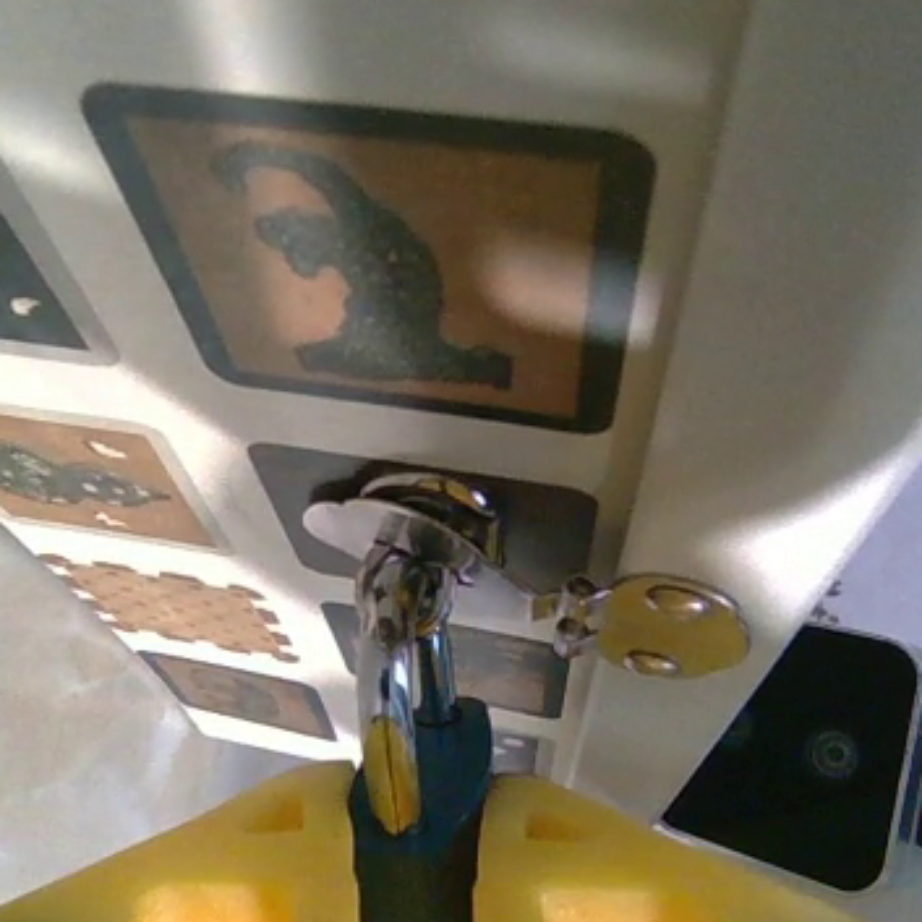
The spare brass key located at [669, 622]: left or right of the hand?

I'm going with right.

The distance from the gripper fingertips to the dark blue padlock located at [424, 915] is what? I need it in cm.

Around 1.0 centimetres to the dark blue padlock located at [424, 915].

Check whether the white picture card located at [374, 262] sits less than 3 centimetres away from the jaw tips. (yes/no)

no

